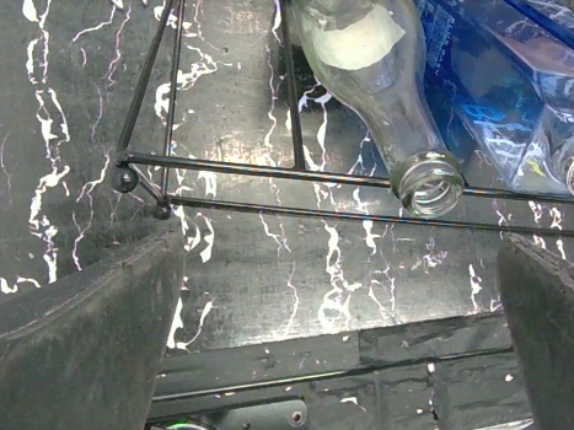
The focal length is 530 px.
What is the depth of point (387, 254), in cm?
46.9
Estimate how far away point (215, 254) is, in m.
0.430
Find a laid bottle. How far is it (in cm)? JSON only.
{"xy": [550, 118], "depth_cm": 25.7}
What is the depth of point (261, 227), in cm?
44.3
